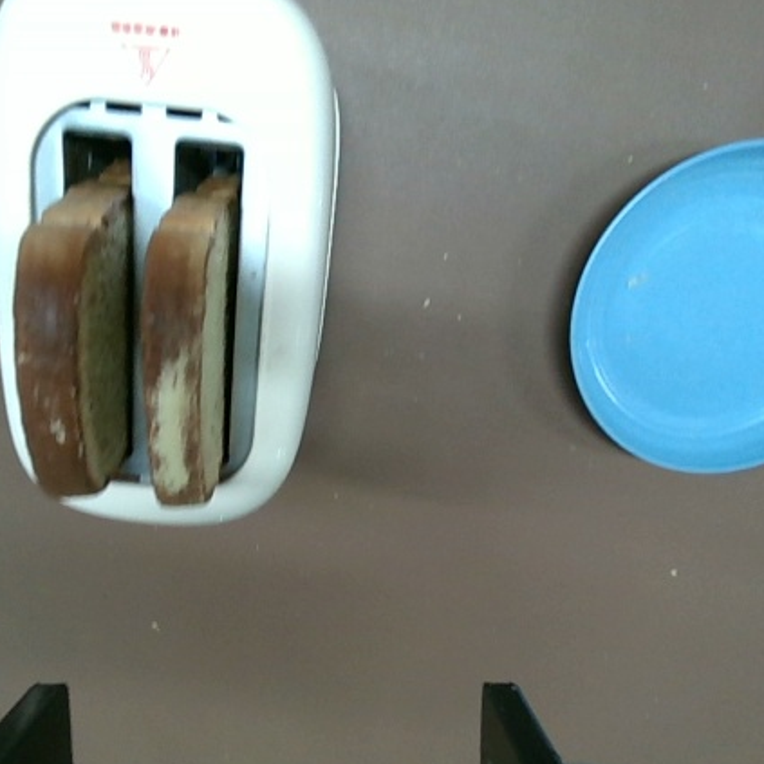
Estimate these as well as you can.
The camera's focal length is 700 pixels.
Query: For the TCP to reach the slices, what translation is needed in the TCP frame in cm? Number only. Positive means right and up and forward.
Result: (-6.5, 8.7, 5.8)
